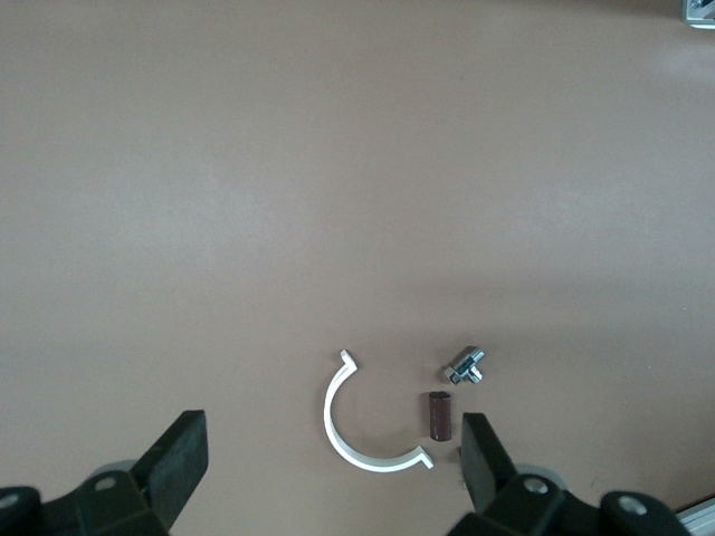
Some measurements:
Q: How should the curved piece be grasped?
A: Gently, across its thin band.
Q: Less than 30 centimetres from the camera: is that where the spot at (465, 366) is?
A: nope
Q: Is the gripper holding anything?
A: No, nothing is held between the gripper's fingers.
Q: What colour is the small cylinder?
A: The small cylinder is dark brown.
Q: Which is nearer to the camera, would you say: the spot at (345, 449) or the point at (189, 443)?
A: the point at (189, 443)
